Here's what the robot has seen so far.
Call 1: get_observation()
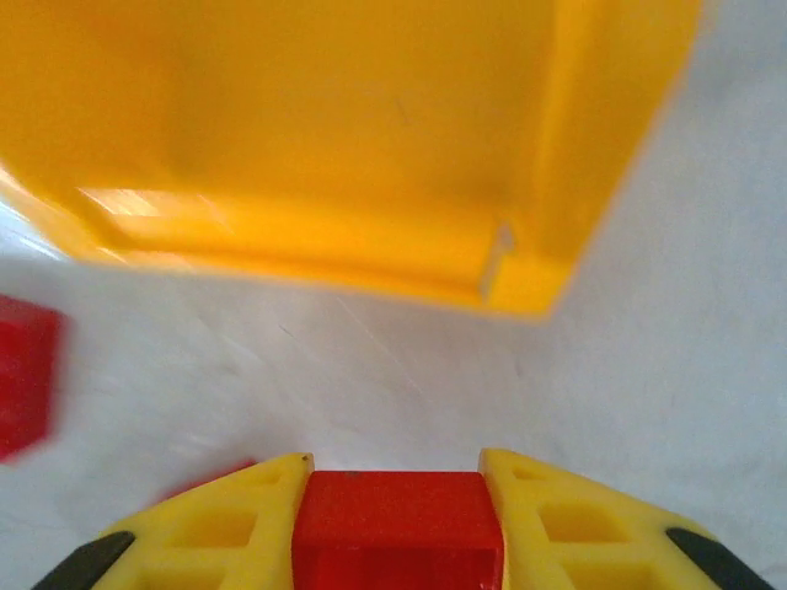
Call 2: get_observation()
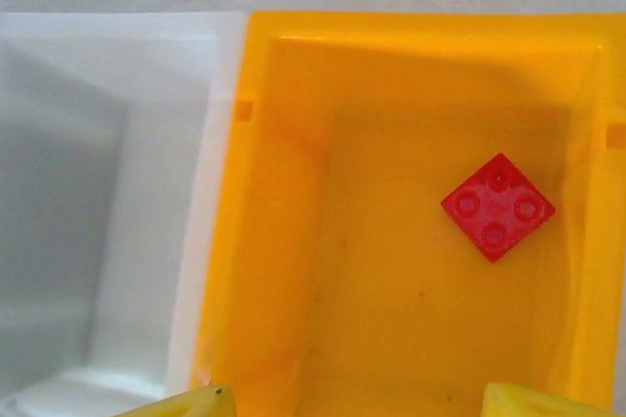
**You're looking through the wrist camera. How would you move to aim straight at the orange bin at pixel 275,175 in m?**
0.028 metres to the left, then 0.013 metres up

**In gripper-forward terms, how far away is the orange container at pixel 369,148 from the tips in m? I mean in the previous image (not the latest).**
0.073 metres

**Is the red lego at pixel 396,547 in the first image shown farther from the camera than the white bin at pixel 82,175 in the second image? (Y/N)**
N

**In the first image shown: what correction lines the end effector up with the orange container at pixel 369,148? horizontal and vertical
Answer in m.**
0.007 metres to the left, then 0.050 metres up

